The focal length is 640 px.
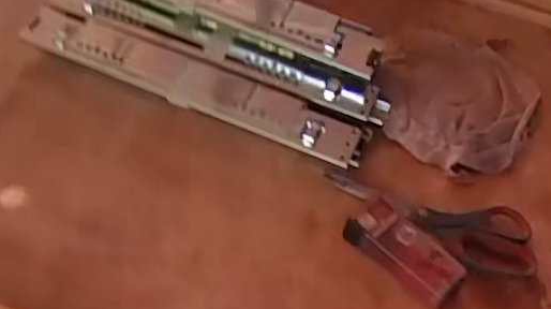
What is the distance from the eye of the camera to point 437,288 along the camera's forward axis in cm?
55.7

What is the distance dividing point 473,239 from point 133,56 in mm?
391

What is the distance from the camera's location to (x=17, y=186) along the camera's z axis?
0.593 meters

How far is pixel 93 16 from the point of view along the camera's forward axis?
714mm

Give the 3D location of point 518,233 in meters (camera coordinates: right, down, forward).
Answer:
(0.226, 0.074, 0.609)

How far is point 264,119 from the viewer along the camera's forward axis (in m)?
0.633

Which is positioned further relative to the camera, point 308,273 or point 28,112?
point 28,112

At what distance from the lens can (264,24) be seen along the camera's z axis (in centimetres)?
68.8

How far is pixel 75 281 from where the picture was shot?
54.1 cm

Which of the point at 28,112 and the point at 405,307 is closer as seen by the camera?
the point at 405,307

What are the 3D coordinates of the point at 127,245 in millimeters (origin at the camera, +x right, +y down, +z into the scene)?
(-135, 82, 572)

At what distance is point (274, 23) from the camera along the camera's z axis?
2.243 ft

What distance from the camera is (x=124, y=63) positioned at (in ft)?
2.203

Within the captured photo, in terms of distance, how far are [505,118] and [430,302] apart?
0.236 m

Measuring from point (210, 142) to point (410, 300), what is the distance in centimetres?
24.2

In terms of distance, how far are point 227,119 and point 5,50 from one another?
10.29 inches

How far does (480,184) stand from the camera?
648mm

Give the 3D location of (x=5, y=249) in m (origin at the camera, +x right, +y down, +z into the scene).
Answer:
(-0.239, 0.084, 0.552)

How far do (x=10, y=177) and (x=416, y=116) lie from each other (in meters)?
0.417

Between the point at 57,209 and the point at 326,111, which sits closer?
the point at 57,209

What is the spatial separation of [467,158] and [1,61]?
19.75 inches
